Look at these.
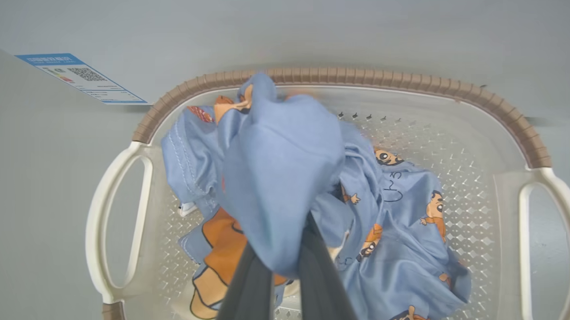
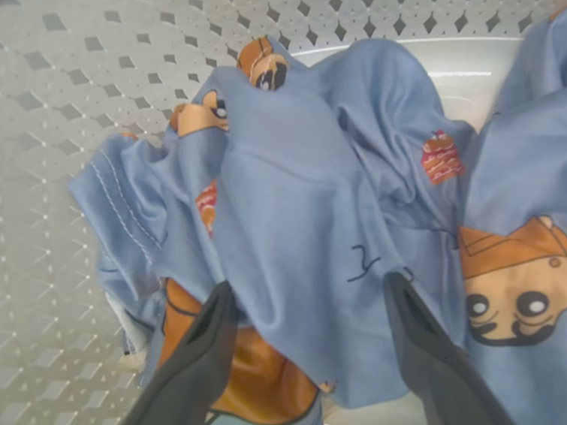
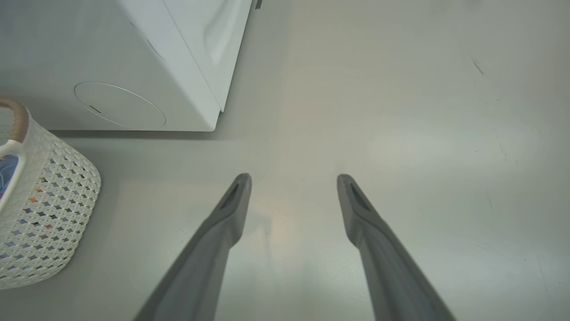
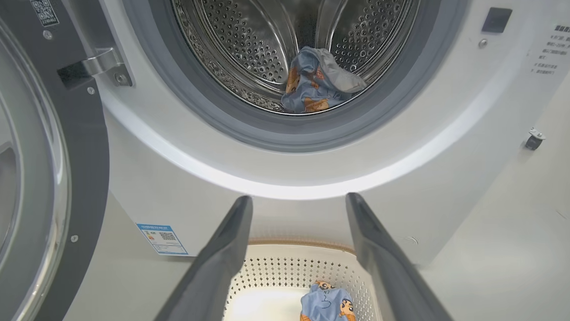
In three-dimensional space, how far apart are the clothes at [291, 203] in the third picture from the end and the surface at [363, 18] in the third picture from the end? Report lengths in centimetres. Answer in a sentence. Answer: From the clothes at [291, 203] in the third picture from the end to the surface at [363, 18] in the third picture from the end it is 9.5 centimeters.
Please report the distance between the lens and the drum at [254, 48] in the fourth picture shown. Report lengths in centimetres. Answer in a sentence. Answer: By my estimate, the drum at [254, 48] in the fourth picture shown is 58.2 centimeters from the camera.
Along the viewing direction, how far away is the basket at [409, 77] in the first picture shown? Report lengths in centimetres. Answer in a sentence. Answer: The basket at [409, 77] in the first picture shown appears at a camera distance of 16.7 centimeters.
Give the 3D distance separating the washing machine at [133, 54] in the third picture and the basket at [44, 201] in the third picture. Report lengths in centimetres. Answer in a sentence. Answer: The straight-line distance between the washing machine at [133, 54] in the third picture and the basket at [44, 201] in the third picture is 20.9 centimeters.
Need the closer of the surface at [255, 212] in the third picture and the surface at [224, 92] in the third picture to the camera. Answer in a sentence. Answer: Between the surface at [255, 212] in the third picture and the surface at [224, 92] in the third picture, the one closer to the camera is the surface at [255, 212] in the third picture.
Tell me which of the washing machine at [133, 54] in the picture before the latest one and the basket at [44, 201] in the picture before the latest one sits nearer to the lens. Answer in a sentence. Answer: Comparing the washing machine at [133, 54] in the picture before the latest one and the basket at [44, 201] in the picture before the latest one, the smaller distance from the camera belongs to the washing machine.
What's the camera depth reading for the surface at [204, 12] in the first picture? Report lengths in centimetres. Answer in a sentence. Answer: The distance from the camera to the surface at [204, 12] in the first picture is 14.7 centimeters.
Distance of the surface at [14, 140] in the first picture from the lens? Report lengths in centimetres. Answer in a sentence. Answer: From where the picture was taken, the surface at [14, 140] in the first picture is about 33.2 centimeters away.
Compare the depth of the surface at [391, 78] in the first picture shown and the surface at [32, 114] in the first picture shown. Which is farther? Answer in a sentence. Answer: Between the surface at [391, 78] in the first picture shown and the surface at [32, 114] in the first picture shown, the object deeper in the scene is the surface at [32, 114] in the first picture shown.
